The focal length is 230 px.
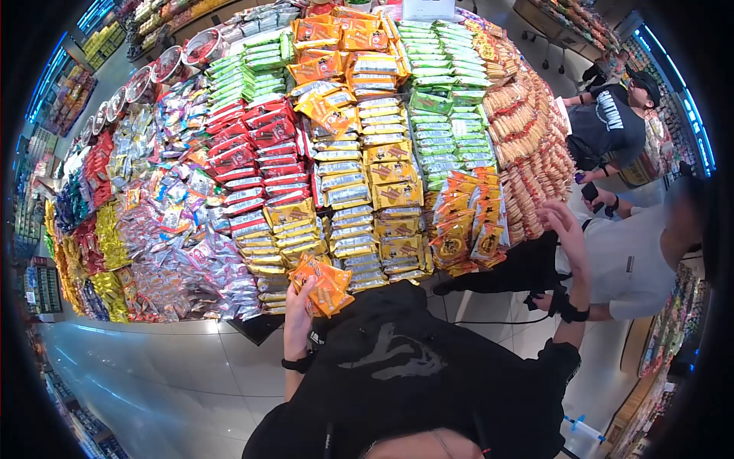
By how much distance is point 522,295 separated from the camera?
1586mm

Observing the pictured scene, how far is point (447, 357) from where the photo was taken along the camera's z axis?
12.80 inches

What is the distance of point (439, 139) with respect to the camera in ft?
2.213

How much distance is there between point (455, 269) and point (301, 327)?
20.47 inches

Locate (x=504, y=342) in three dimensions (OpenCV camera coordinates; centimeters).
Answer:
(120.6, 97.2, 157.4)

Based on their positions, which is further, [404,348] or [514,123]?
[514,123]

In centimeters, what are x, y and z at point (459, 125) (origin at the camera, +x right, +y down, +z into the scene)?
(31.2, -34.2, 67.0)

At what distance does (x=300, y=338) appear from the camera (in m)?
0.454

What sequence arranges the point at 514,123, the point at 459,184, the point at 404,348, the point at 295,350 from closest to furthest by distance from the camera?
the point at 404,348 → the point at 295,350 → the point at 459,184 → the point at 514,123

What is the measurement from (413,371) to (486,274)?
52.67 inches

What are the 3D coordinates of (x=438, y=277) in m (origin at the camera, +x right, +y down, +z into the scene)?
(0.520, 0.339, 1.567)

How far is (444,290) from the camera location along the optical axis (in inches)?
61.85

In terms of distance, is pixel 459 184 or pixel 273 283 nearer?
pixel 459 184

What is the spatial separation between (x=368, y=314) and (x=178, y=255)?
2.164 ft

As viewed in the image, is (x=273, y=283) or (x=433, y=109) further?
(x=273, y=283)

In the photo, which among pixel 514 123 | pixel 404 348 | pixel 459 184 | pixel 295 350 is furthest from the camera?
pixel 514 123

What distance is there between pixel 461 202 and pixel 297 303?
50.9 centimetres

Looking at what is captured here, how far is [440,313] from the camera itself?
160.3 cm

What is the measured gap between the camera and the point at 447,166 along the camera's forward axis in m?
0.658

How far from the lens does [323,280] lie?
1.588ft

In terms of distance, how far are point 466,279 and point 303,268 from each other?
1.354m

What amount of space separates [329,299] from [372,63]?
23.36 inches

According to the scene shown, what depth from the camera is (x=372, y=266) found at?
2.459 feet
